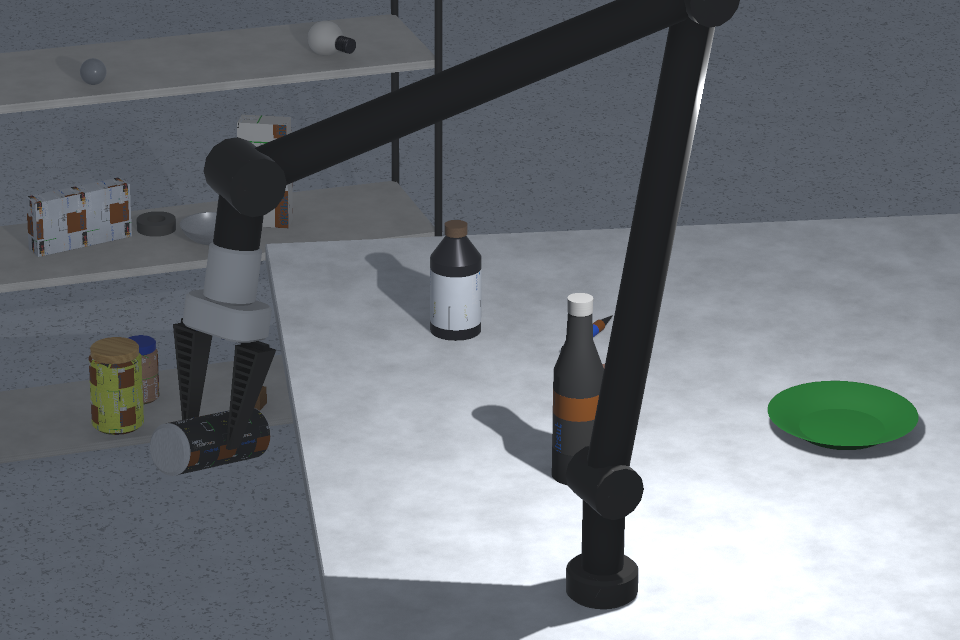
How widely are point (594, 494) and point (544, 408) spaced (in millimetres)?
535

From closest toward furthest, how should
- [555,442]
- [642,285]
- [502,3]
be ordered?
1. [642,285]
2. [555,442]
3. [502,3]

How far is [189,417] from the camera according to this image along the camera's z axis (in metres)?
3.221

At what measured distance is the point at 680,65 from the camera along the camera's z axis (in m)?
3.292

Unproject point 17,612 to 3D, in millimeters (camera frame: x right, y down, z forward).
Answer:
(-700, 443, 4805)

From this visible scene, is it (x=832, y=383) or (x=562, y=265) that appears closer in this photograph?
(x=832, y=383)

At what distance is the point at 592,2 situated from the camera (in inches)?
294.61

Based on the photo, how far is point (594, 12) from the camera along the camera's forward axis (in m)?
3.244

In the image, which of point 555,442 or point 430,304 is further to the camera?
point 430,304

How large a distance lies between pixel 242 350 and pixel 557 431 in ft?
2.240

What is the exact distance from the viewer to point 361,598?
3.514 meters

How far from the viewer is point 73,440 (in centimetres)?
530.9

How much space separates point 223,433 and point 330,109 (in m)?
3.662

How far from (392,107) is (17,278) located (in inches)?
82.66

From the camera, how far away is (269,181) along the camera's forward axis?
312.8 cm

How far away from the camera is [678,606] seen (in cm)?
350.2

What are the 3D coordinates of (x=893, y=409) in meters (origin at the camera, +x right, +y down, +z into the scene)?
(0.512, 0.111, 3.930)
